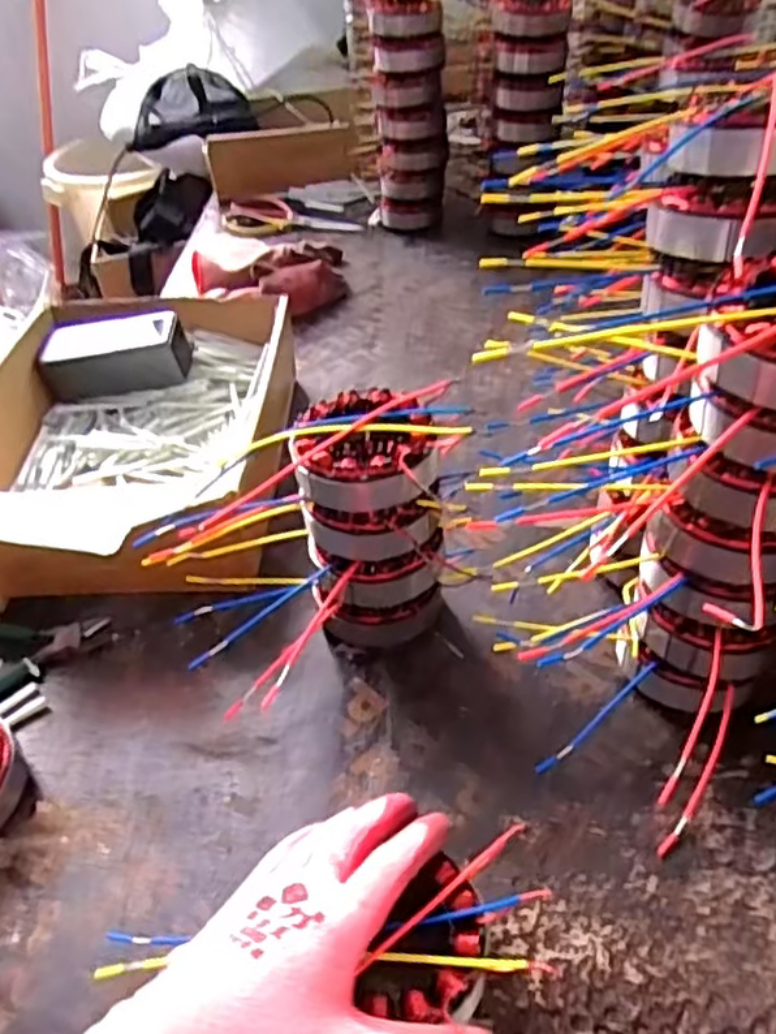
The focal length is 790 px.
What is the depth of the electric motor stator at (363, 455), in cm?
48.2
